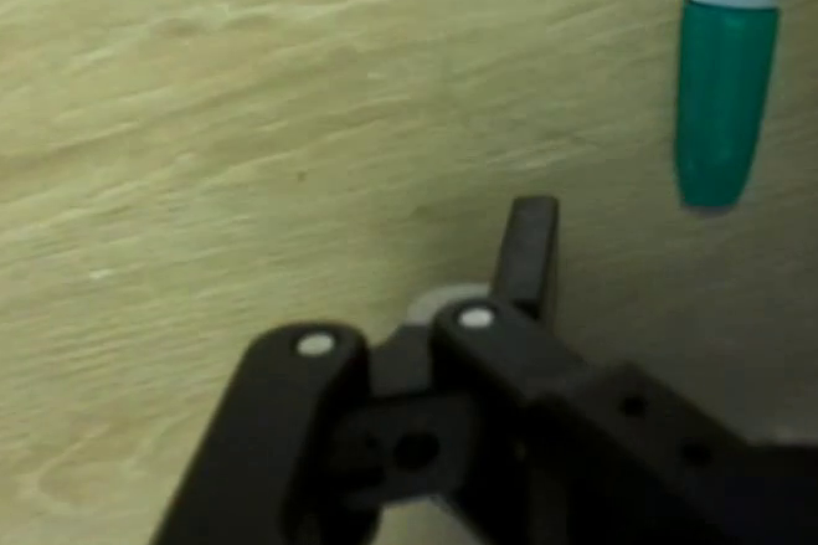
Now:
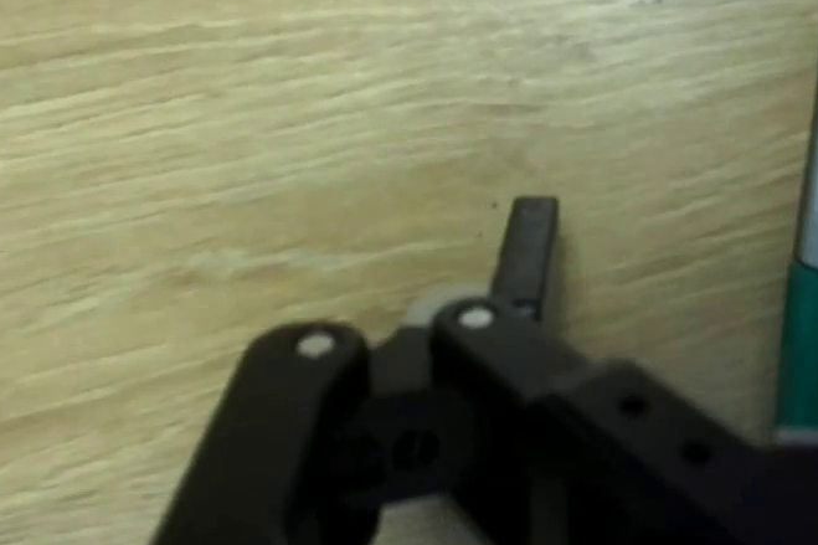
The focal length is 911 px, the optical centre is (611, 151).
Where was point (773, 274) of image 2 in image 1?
[670, 15]
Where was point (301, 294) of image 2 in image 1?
[285, 40]
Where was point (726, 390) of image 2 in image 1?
[638, 113]
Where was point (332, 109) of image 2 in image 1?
out of view
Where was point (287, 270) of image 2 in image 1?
[268, 19]
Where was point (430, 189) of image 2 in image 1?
out of view
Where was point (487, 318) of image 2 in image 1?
on the gripper
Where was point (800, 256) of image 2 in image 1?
out of view
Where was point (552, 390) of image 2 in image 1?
on the gripper
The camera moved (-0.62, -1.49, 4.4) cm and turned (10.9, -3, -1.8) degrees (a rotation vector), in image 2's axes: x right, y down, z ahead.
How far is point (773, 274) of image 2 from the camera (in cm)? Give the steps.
Match in image 1: (670, 15)
Lens distortion: small
Corrected for the turn = (670, 15) rotated by (-10.9, 3, 1.8) degrees = (719, 192)
Disparity in y = 192 - 274 = -82 px
Pixels from centre = 192 - 151 = 41 px
Depth = (focal length * move down - pixels from centre * move ahead) / disparity = (911 * (-1.49) - 41 * 4.4) / (-82) = (-1357.39 - 180.4) / (-82) = -1537.79 / (-82) = 18.8 cm
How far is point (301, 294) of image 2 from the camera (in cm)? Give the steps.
Match in image 1: (285, 40)
Lens distortion: small
Corrected for the turn = (285, 40) rotated by (-10.9, 3, 1.8) degrees = (341, 205)
Disparity in y = 205 - 294 = -89 px
Pixels from centre = 205 - 151 = 54 px
Depth = (focal length * move down - pixels from centre * move ahead) / disparity = (911 * (-1.49) - 54 * 4.4) / (-89) = (-1357.39 - 237.6) / (-89) = -1594.99 / (-89) = 17.9 cm
